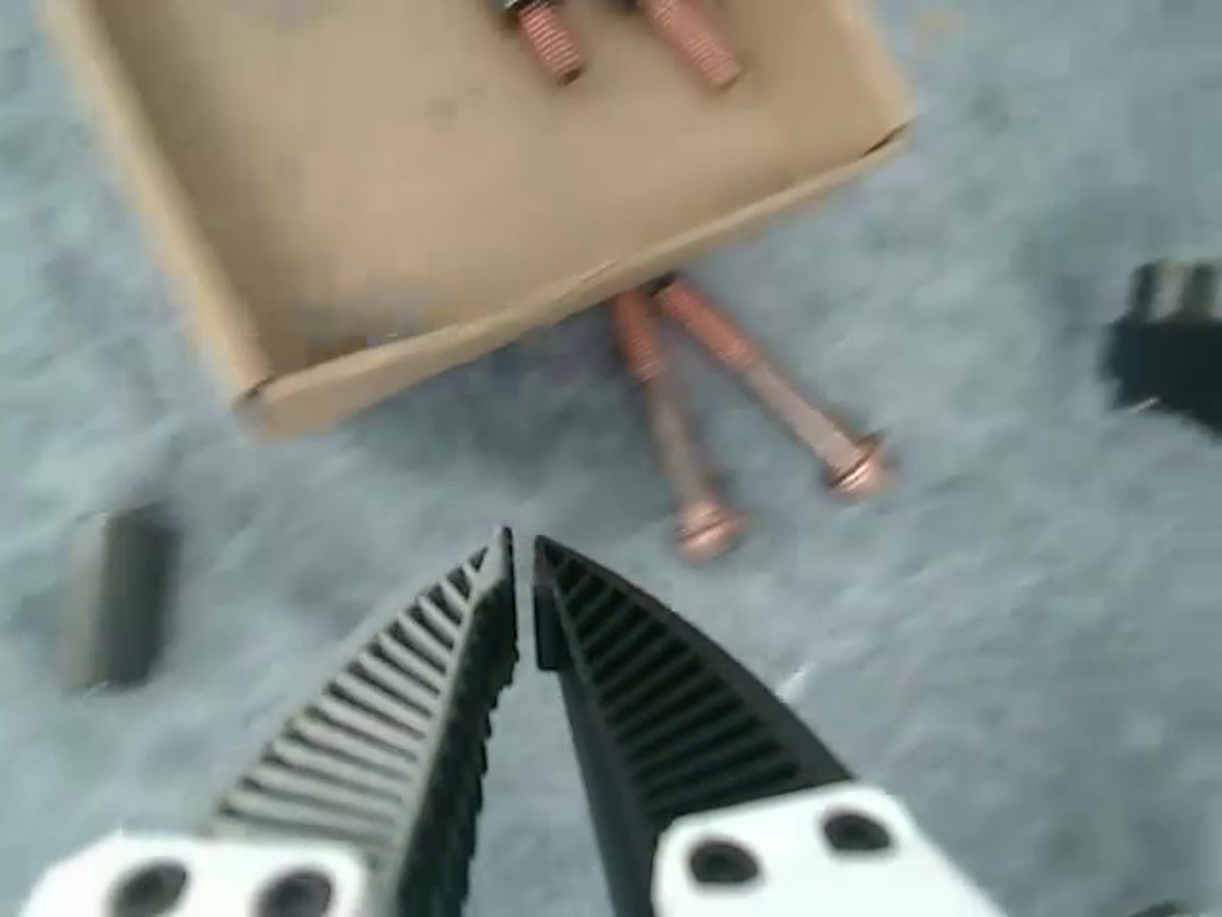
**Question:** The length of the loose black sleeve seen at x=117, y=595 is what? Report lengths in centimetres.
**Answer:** 3.5 cm

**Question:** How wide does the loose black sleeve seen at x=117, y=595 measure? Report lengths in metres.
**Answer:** 0.019 m

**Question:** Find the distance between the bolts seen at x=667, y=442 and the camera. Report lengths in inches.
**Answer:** 8.0 in

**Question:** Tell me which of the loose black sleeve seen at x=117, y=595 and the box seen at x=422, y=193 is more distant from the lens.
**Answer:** the box

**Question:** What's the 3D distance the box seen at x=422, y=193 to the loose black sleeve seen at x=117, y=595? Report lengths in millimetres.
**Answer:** 106 mm

